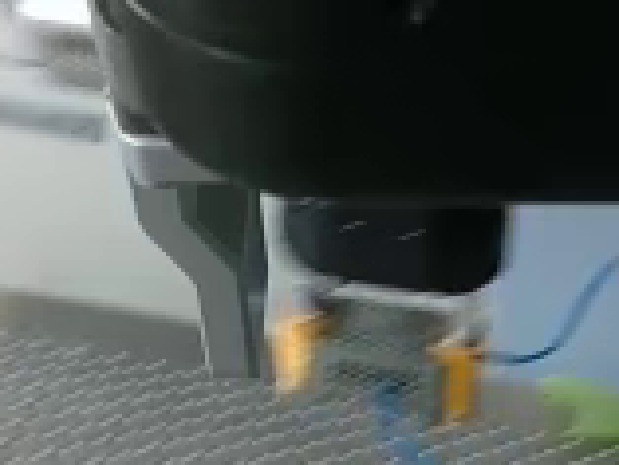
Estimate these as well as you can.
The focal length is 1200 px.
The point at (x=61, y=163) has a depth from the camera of 111 centimeters.
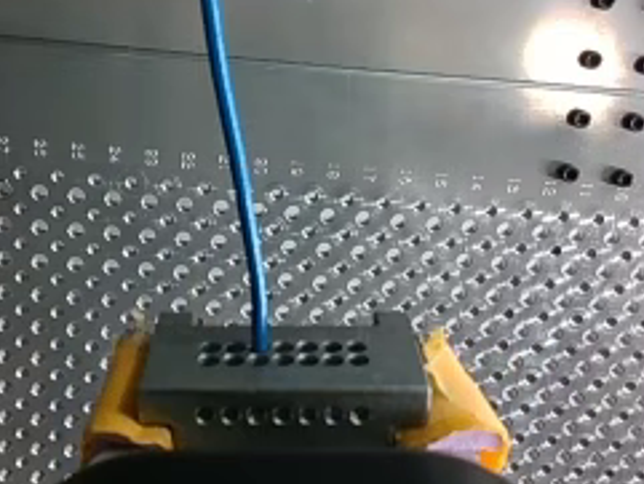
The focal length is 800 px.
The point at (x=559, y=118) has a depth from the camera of 44 centimeters.
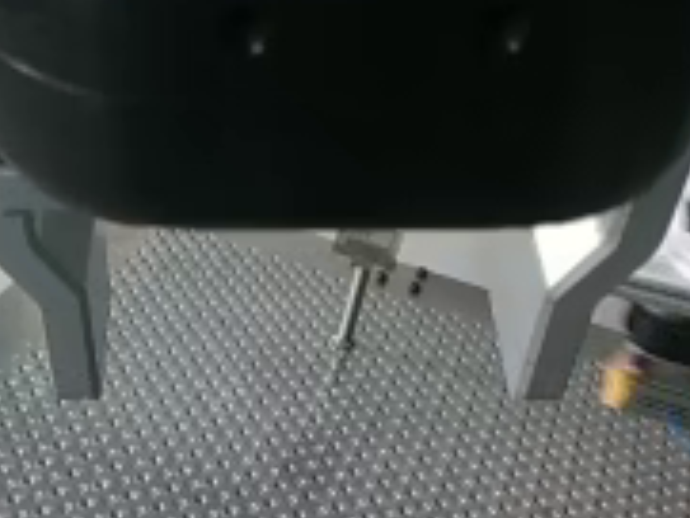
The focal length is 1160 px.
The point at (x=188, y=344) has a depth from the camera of 86 centimeters.
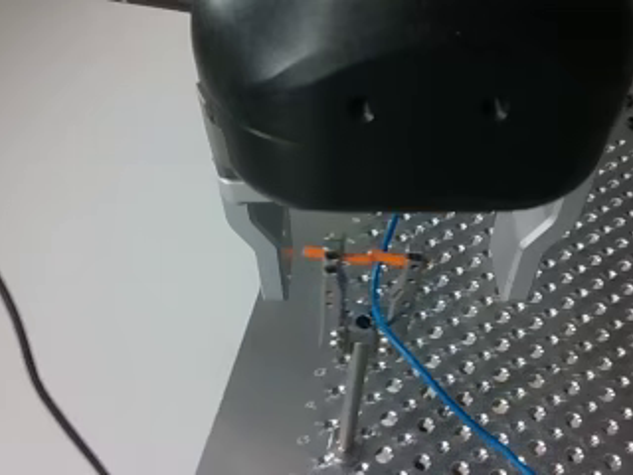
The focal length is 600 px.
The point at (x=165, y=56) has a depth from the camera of 54 centimeters.
